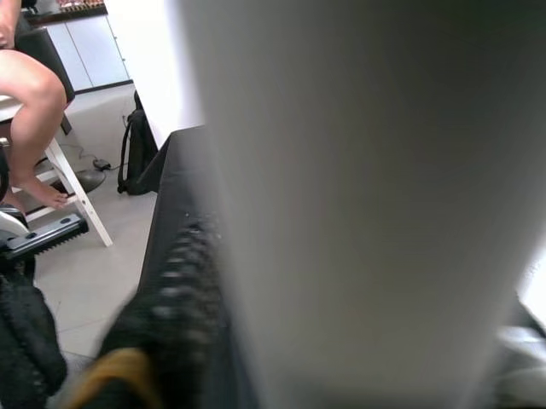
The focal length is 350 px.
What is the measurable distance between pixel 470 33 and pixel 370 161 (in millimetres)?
14

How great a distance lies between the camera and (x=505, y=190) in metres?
0.038

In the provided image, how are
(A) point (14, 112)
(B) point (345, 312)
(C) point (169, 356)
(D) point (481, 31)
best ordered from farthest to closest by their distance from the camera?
(A) point (14, 112), (C) point (169, 356), (B) point (345, 312), (D) point (481, 31)

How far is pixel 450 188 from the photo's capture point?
39 millimetres

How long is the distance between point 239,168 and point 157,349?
47mm

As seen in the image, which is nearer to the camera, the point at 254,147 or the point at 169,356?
the point at 254,147

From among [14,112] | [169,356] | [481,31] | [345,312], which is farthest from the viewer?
[14,112]

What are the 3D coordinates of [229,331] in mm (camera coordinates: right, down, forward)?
(-10, 29, 77)

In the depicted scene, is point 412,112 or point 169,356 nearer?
point 412,112

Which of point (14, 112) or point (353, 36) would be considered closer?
point (353, 36)

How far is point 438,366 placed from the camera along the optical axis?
0.060 metres

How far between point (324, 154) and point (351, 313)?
0.024m

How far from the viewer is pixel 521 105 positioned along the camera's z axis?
0.032m

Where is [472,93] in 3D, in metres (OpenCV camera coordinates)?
(0.019, -0.010, 0.033)

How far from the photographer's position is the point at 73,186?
1017 mm

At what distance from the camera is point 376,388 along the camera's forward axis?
2.37 inches

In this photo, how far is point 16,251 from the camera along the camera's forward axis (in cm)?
20.3

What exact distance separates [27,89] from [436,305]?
41.94 inches

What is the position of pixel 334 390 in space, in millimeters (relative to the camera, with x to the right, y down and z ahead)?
(11, 35, 64)

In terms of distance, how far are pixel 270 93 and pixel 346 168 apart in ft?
0.038

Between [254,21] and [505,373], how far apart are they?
6.6 cm

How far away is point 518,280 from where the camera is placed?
0.134 ft

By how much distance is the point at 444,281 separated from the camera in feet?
0.160
